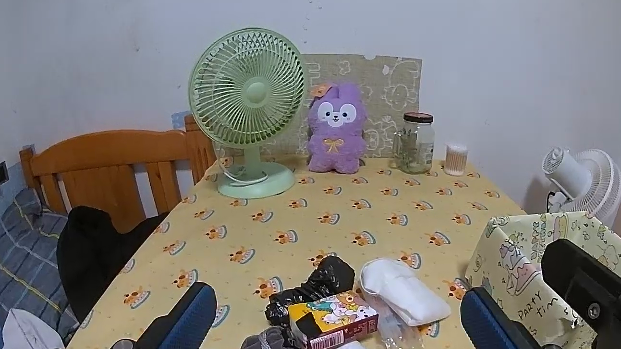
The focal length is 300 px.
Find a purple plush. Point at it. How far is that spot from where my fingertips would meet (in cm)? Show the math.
Where the fingertips would meet: at (337, 277), depth ≈ 13.1 cm
Purple plush: at (336, 133), depth ≈ 66.1 cm
Forward = object depth - fingertip depth = 66.1 - 13.1 = 53.0 cm
Right of the fingertips ≈ -0.1 cm
Down from the fingertips ≈ -18.7 cm
Distance = sqrt(forward^2 + right^2 + down^2) = sqrt(53.0^2 + (-0.1)^2 + (-18.7)^2) = 56.2 cm
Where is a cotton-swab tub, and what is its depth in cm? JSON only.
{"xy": [456, 160], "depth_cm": 68.1}
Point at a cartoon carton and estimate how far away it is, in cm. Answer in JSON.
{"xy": [331, 320], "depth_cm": 24.6}
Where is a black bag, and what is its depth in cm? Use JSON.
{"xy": [320, 280], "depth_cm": 30.4}
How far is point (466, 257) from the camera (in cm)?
39.6
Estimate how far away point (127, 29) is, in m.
0.584
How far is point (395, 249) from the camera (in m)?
0.416
